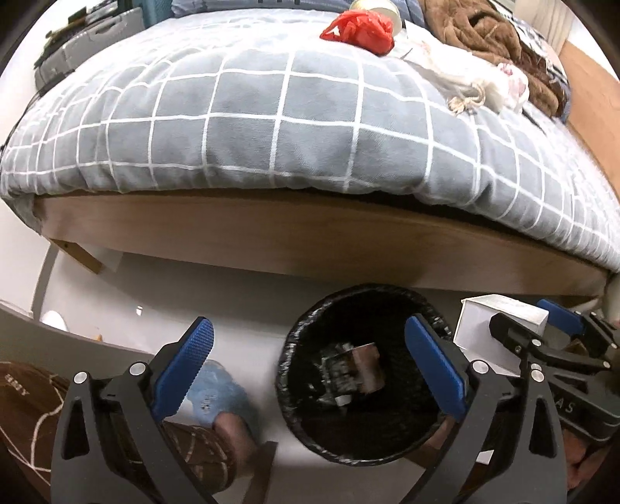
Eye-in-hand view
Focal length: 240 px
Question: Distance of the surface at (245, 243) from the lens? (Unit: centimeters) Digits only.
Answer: 27.6

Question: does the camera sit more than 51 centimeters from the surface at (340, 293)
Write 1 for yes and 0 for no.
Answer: 0

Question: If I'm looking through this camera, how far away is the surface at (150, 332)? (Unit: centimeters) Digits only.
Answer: 51.7

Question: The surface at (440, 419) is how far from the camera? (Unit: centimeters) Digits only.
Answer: 26.1

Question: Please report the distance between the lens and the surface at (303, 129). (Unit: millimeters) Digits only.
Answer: 132

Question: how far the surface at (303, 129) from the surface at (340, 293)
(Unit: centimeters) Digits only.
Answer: 25.5

